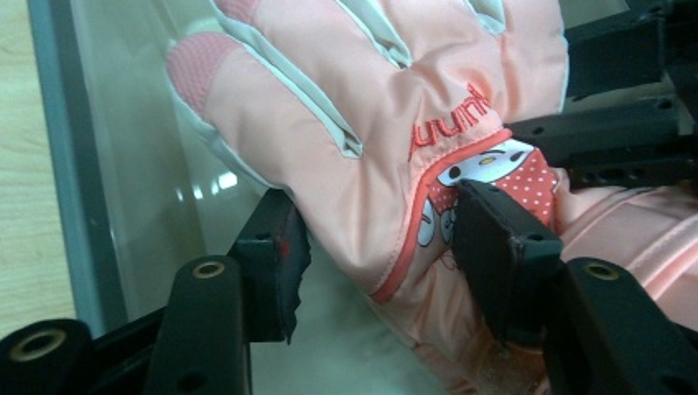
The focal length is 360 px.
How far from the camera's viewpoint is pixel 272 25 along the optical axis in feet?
0.27

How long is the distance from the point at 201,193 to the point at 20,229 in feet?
0.24

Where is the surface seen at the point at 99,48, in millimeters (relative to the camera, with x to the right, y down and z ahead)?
(-76, -45, 108)

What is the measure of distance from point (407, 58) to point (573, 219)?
2.25 inches

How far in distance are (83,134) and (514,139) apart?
0.352 feet

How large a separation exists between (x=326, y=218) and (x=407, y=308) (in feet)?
0.11

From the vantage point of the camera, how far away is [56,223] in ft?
0.51

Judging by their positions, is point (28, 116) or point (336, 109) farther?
point (28, 116)

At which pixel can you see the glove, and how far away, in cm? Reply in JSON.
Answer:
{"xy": [387, 124], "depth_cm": 8.0}

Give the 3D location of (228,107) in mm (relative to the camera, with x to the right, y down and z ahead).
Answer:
(-27, -20, 79)

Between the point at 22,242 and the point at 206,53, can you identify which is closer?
the point at 206,53

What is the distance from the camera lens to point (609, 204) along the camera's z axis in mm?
89

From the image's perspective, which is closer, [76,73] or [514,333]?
[514,333]

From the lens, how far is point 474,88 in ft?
0.27

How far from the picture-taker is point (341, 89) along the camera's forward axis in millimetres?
81

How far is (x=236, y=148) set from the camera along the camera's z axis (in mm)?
80

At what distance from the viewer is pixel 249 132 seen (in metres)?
0.08

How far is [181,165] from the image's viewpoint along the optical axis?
0.17 meters

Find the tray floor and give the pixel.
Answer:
(140,165)
